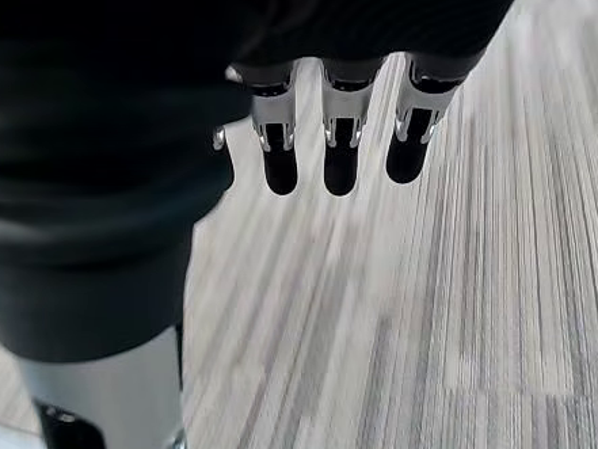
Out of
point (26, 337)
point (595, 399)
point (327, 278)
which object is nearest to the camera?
point (26, 337)

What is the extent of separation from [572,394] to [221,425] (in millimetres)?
504

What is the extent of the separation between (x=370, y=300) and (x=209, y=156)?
644 mm

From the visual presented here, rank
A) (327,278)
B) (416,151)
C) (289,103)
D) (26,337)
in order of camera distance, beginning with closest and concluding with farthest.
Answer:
(26,337) < (289,103) < (416,151) < (327,278)

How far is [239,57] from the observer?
2.82 inches

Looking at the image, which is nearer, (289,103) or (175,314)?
(175,314)

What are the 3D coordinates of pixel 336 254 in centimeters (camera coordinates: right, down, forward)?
(7.1, 5.7, 80.2)

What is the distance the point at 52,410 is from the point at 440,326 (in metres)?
0.579

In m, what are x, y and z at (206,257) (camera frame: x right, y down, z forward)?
(-0.226, 0.081, 1.047)

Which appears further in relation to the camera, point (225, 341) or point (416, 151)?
point (225, 341)

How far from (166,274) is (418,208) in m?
0.738

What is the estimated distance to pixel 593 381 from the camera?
0.440 m

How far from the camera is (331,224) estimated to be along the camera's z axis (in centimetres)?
87.0

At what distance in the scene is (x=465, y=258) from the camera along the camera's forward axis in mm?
642

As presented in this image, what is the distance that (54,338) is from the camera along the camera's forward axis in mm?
66

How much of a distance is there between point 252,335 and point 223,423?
0.541 feet

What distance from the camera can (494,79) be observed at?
0.880 meters

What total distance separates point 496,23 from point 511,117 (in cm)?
78.8

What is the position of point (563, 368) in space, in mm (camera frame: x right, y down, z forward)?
(300, 163, 465)

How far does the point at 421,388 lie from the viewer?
1.768 ft

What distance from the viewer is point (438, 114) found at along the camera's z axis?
0.146 m

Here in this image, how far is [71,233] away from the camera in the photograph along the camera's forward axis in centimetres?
5.8

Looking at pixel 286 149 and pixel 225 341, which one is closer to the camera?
pixel 286 149
